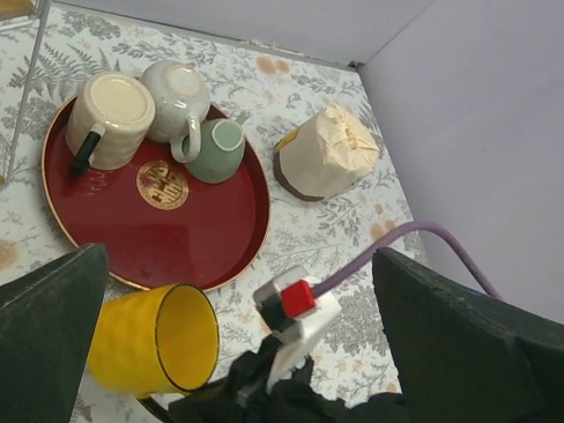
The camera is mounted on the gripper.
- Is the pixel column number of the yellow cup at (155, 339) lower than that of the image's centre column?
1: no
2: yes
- 2
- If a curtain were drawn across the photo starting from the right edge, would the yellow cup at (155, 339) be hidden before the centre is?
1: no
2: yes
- 1
